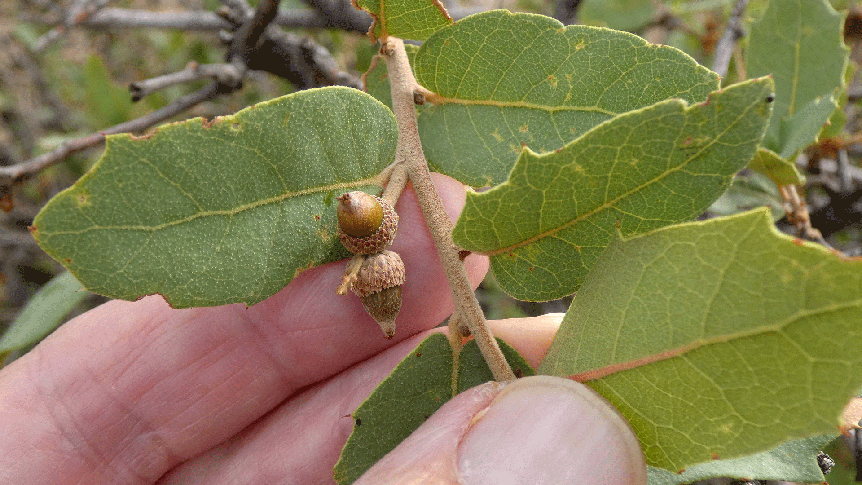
What's the distance to the acorn @ (x=381, y=288) from the camera position?
A) 3.5 cm
B) 6.1 cm
C) 2.0 cm
D) 10.6 cm
-> D
Assess if the point at (x=754, y=222) is at a larger distance from the camera than the yellow-green acorn @ (x=366, y=222).
A) No
B) Yes
-> A
Camera distance of the green oak leaf @ (x=221, y=201)?
A) 14.8 cm
B) 9.2 cm
C) 5.7 cm
-> B
